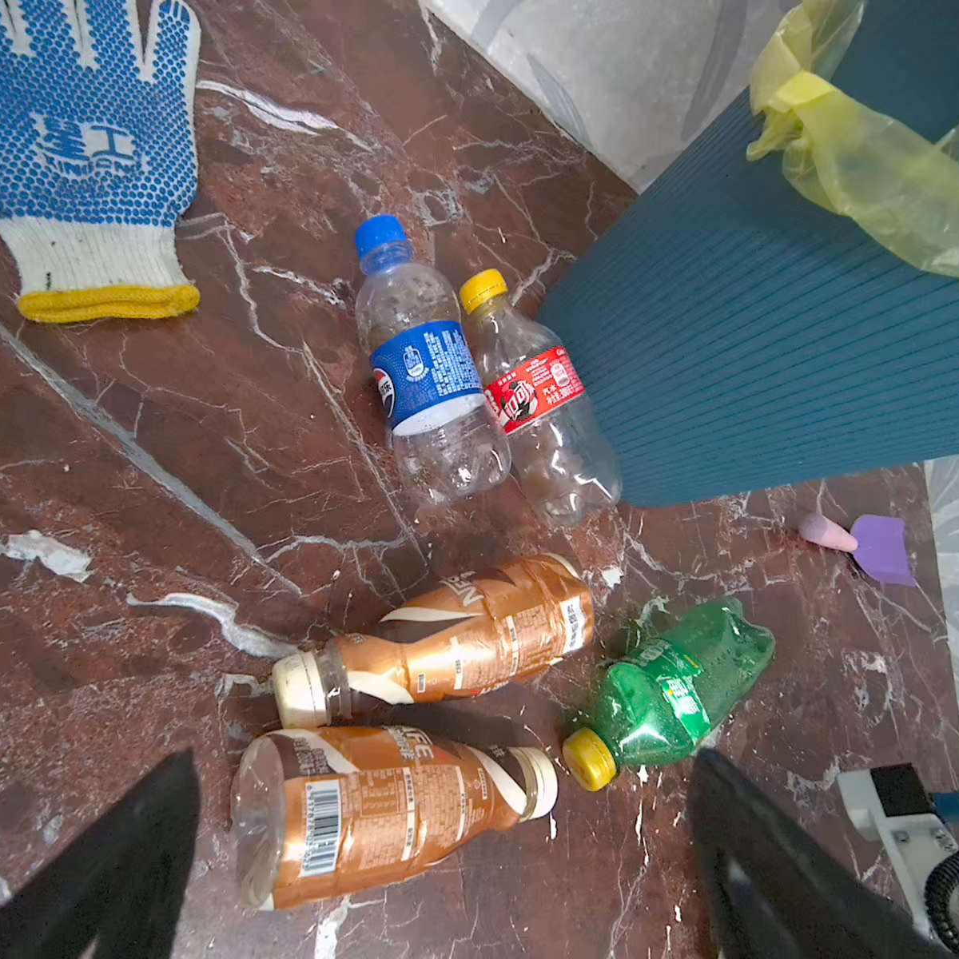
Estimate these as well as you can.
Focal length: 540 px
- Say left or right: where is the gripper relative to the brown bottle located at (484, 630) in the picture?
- left
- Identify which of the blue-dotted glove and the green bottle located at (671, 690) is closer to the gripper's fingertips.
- the green bottle
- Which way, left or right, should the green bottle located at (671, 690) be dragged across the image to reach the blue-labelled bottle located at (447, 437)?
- left
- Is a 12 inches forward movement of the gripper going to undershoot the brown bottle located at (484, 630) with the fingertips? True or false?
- false
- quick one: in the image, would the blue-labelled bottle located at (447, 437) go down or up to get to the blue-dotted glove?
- up
